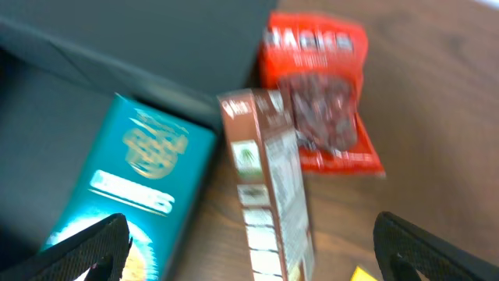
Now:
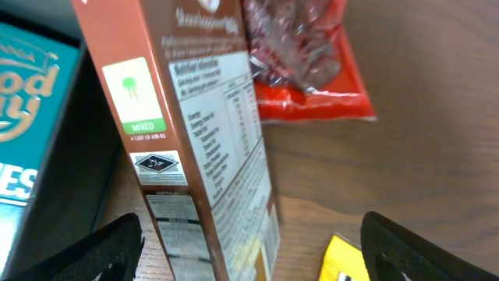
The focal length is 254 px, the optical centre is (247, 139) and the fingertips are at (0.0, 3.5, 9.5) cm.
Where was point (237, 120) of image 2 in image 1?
[290, 172]
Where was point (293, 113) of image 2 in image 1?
[324, 169]
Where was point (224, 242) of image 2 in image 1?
[283, 241]
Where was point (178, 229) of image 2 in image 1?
[260, 229]
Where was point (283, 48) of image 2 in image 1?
[317, 125]
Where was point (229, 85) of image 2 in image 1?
[288, 152]
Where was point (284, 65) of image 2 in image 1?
[318, 137]
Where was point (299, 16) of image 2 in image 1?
[327, 106]
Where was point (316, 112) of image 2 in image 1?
[341, 169]
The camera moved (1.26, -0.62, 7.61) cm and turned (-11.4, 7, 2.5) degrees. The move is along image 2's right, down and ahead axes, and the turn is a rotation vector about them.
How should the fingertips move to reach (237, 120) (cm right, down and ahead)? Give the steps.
Match in image 1: (290, 172)
Lens distortion: small
Without the rotation = (290, 172) rotated by (11.4, -7, -2.5) degrees = (259, 120)
Parallax in x = 259 - 237 = 22 px
Pixels from centre = 259 - 247 = 12 px
Depth = (focal length × move right - pixels from centre × move ahead) / parallax = (254 × 1.26 - 12 × 7.61) / 22 = (320.04 - 91.32) / 22 = 228.72 / 22 = 10.4 cm
Right of the camera = (x - centre x) × depth / focal length = (237 - 247) × 10.4 / 254 = -0.4 cm
Down from the camera = (y - centre y) × depth / focal length = (120 - 139) × 10.4 / 254 = -0.8 cm
Offset = (right, down, depth) - fingertips = (-0.4, -0.8, 10.4) - (0.0, 3.5, 9.5) = (-0.4, -4.3, 0.9) cm
Is that point where the fingertips would close? no
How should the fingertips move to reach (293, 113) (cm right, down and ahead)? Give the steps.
Match in image 1: (324, 169)
Lens distortion: small
Without the rotation = (324, 169) rotated by (11.4, -7, -2.5) degrees = (291, 115)
Parallax in x = 291 - 293 = -2 px, too small to triangulate
Depth by eye ≈ 15.2 cm
Right of the camera = (x - centre x) × depth / focal length = (293 - 247) × 15.2 / 254 = 2.8 cm
Down from the camera = (y - centre y) × depth / focal length = (113 - 139) × 15.2 / 254 = -1.6 cm
Offset = (right, down, depth) - fingertips = (2.8, -1.6, 15.2) - (0.0, 3.5, 9.5) = (2.8, -5.1, 5.7) cm
Is that point where the fingertips would close? no
